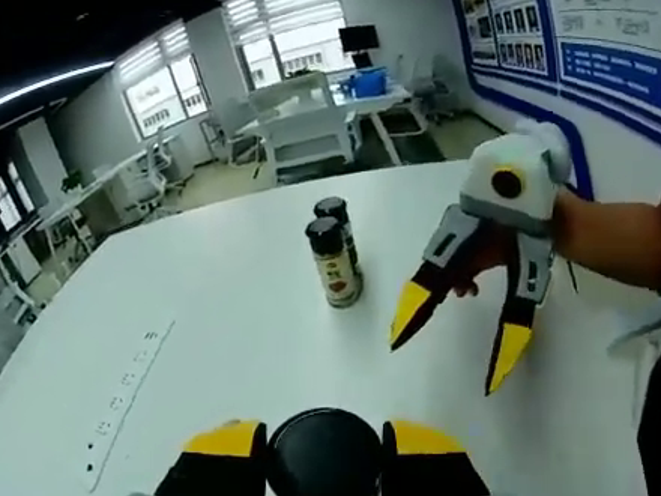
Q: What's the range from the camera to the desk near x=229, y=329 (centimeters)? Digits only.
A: 40.2
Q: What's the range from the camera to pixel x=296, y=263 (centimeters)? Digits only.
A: 49.5
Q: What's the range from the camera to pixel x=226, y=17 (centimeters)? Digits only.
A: 346.2
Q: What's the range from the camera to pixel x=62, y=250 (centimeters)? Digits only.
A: 321.4
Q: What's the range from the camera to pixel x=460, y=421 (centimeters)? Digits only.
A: 23.2
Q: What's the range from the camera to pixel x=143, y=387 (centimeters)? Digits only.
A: 33.9
